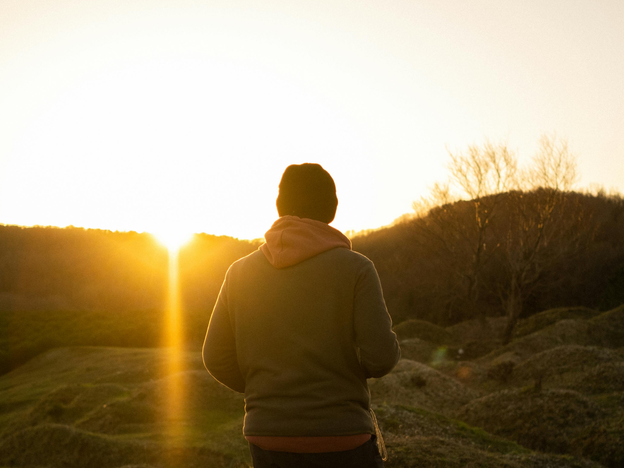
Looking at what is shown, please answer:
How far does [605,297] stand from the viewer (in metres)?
39.5

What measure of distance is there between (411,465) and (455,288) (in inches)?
1501

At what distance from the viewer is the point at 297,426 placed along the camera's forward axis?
9.26 ft

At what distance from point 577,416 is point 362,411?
12.0m

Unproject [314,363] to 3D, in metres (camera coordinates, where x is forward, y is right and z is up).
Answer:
(2.89, 0.01, -0.51)

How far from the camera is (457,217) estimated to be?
114 ft

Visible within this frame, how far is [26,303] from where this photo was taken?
243 feet

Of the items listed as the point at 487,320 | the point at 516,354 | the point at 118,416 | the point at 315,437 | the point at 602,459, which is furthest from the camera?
the point at 487,320

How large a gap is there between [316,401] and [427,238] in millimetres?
40046

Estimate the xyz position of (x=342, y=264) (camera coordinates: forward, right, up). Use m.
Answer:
(2.97, 0.12, -0.13)

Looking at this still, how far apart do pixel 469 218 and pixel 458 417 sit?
69.3 feet

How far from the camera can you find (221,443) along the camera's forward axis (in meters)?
12.4

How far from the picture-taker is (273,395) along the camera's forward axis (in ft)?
9.60

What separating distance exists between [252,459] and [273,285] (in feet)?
2.31

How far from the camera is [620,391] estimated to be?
641 inches

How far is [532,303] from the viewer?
44.5 meters

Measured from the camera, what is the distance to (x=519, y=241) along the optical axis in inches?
1189

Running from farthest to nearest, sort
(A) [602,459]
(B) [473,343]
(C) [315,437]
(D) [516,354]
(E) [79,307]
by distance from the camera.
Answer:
(E) [79,307] → (B) [473,343] → (D) [516,354] → (A) [602,459] → (C) [315,437]

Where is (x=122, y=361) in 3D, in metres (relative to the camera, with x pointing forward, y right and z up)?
(29.90, -7.76, -5.26)

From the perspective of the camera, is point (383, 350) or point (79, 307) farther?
point (79, 307)

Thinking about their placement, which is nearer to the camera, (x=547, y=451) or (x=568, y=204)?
(x=547, y=451)

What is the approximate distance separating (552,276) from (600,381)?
30.6 metres

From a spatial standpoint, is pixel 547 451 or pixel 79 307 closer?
pixel 547 451
